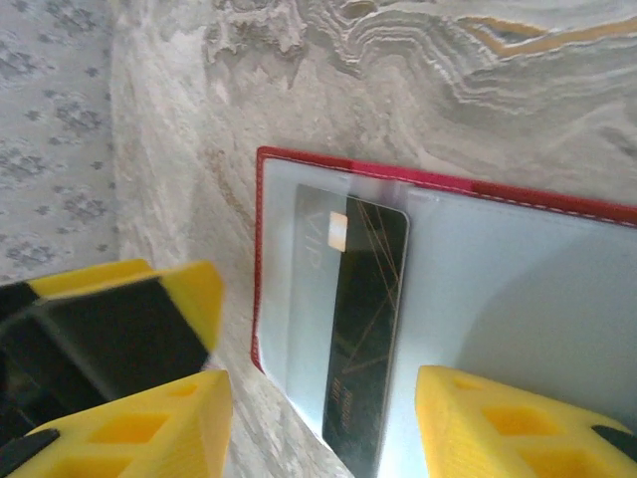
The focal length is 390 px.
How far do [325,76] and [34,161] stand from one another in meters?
0.485

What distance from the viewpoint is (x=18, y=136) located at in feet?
1.486

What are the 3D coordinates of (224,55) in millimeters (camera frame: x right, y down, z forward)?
(-49, -94, 198)

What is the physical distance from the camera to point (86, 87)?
0.477m

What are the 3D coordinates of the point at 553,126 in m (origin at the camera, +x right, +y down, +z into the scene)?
(0.047, -0.023, 0.078)

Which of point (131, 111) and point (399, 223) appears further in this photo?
point (131, 111)

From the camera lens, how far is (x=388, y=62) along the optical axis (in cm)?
11.1

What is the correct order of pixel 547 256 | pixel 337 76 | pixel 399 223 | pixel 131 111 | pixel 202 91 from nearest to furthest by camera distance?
pixel 547 256, pixel 399 223, pixel 337 76, pixel 202 91, pixel 131 111

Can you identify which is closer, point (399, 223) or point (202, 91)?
point (399, 223)

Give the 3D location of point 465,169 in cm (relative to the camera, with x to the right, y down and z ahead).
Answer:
(3.6, -1.7, 9.5)

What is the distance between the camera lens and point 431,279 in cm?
10.0

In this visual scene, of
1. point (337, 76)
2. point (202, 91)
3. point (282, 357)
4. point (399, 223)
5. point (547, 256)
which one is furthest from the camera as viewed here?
point (202, 91)

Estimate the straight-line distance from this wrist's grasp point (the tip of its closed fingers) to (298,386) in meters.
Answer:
0.071

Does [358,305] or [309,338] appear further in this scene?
[309,338]

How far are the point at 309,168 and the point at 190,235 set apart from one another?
154 mm

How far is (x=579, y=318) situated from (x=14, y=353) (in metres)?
0.143

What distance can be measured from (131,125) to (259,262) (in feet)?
0.917

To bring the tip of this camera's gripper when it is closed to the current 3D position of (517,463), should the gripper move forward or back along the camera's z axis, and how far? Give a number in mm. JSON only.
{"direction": "back", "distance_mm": 39}

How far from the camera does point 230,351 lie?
229 mm

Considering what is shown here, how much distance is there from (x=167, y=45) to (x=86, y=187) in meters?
0.319

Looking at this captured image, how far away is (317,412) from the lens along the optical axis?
0.487ft

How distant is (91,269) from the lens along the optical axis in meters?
0.227

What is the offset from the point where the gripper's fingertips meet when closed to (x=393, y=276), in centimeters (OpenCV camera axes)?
(2.0, -2.5, 1.6)

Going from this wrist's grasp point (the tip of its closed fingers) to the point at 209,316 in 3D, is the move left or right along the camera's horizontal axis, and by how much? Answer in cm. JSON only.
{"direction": "left", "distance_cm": 4.4}

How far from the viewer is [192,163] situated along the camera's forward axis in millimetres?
250

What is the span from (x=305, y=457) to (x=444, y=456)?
0.114 metres

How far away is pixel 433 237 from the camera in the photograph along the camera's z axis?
3.88 inches
